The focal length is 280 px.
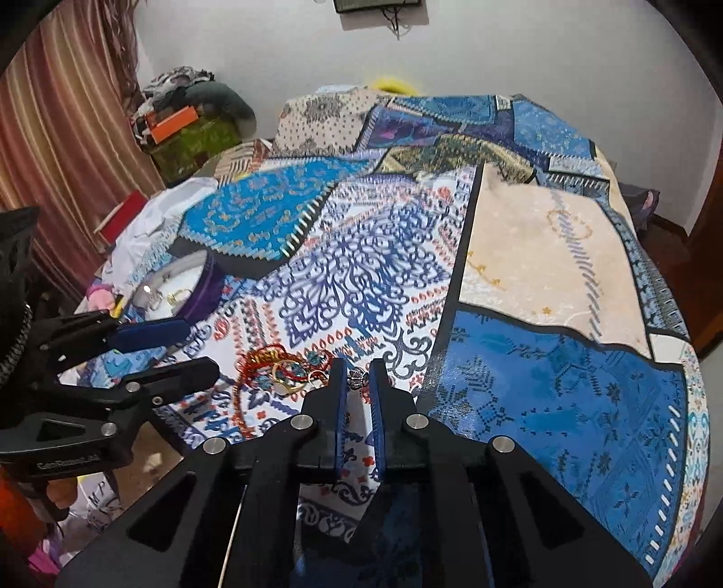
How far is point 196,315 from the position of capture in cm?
21.0

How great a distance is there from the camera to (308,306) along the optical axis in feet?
0.551

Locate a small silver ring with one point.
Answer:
[358,376]

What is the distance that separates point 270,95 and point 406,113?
48.78 inches

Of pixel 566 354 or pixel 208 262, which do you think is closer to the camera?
pixel 566 354

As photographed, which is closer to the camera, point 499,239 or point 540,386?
point 540,386

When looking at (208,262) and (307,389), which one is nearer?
(307,389)

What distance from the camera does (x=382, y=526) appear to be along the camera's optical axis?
2.86 inches

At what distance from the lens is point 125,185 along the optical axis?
1.238 m

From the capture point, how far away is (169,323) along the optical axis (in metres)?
0.155

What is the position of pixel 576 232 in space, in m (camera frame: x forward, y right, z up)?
(0.196, 0.213, 0.063)

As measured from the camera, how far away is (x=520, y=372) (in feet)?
0.381

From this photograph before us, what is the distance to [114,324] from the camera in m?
0.130

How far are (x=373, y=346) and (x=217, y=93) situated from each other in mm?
1746

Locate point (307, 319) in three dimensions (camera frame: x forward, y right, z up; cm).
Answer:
(16.3, -2.6, -1.2)

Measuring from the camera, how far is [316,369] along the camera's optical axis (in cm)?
14.2

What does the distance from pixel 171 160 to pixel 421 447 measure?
6.164 ft

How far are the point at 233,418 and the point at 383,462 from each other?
90 millimetres
